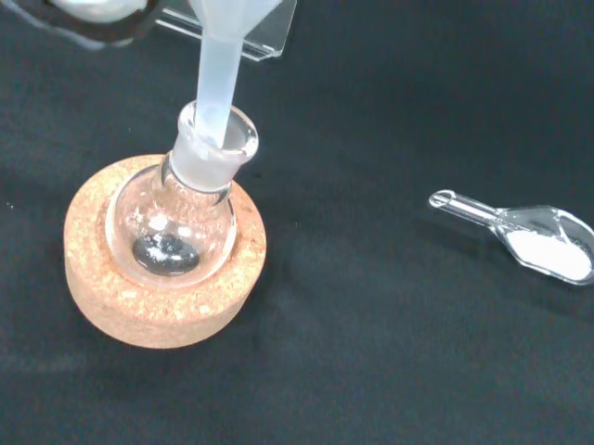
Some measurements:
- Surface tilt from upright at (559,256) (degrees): 65
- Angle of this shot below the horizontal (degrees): 53
